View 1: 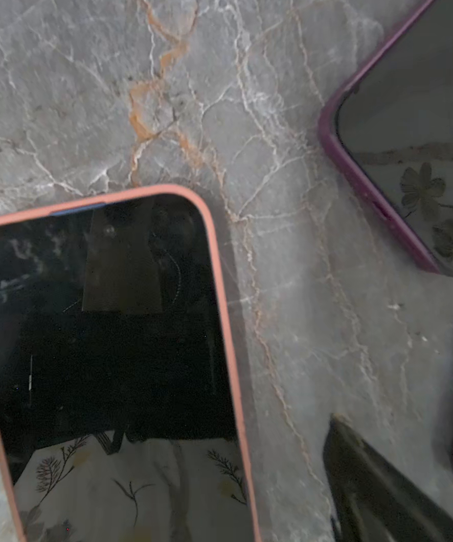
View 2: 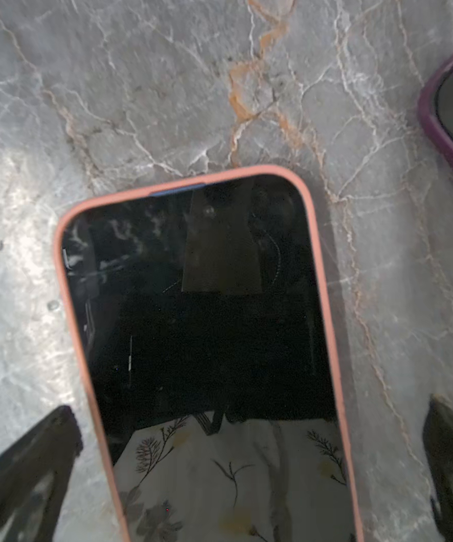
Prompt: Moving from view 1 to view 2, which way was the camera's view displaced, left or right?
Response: Left

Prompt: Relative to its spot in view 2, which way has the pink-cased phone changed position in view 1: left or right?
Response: Left

